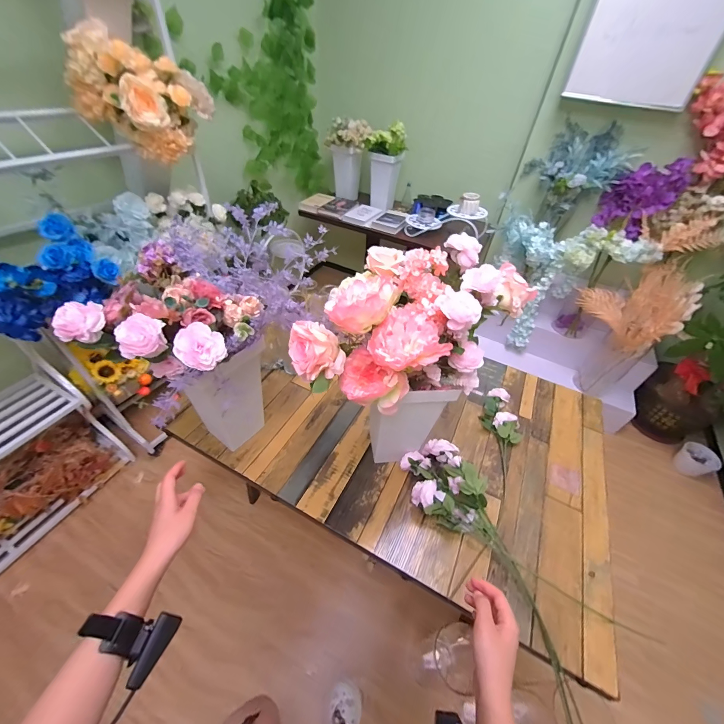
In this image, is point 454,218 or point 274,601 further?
point 454,218

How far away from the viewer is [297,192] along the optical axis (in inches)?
83.02

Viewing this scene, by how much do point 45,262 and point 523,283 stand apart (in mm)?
1283

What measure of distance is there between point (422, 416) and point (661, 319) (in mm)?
1305

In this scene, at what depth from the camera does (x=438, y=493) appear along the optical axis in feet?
2.40

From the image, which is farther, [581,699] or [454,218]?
[454,218]

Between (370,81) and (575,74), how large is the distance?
1.01m

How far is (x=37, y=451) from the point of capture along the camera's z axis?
1259 millimetres

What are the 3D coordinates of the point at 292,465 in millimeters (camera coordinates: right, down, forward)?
(-183, 274, 837)

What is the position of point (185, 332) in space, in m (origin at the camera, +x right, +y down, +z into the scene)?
(-0.260, -0.043, 0.466)

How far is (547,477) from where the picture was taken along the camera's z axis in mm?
858

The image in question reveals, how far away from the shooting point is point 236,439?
0.83 meters

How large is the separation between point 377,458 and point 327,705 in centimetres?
78.2

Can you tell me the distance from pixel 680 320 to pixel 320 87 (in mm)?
2143

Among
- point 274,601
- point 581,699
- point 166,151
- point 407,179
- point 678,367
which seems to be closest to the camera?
point 581,699

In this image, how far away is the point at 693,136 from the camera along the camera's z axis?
4.343ft

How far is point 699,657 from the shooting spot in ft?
3.64

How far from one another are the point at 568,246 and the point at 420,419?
131.9 centimetres

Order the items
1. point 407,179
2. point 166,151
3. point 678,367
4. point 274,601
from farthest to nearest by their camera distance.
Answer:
point 407,179, point 678,367, point 274,601, point 166,151

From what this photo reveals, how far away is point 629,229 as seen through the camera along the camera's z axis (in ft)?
4.84

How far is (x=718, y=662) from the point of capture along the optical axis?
1086mm

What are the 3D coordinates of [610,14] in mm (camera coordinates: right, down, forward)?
(974, -1360, 1238)

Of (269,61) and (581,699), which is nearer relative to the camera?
(581,699)
